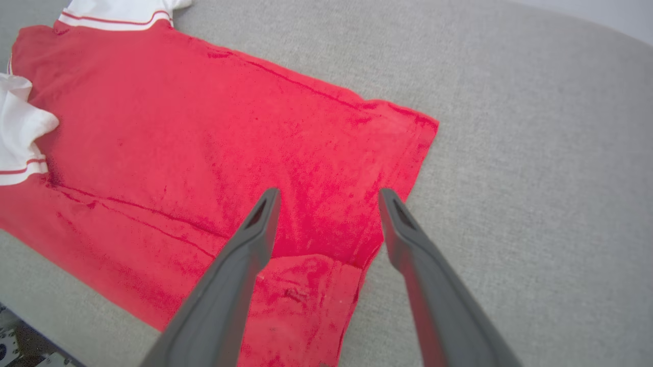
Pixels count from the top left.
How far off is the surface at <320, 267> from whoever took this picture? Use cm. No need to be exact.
~17 cm
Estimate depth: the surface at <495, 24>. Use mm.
~261 mm
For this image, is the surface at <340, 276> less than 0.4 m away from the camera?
Yep
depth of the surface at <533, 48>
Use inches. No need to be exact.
~10 in
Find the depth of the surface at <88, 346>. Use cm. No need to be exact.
~18 cm
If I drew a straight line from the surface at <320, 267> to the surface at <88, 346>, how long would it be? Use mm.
~197 mm
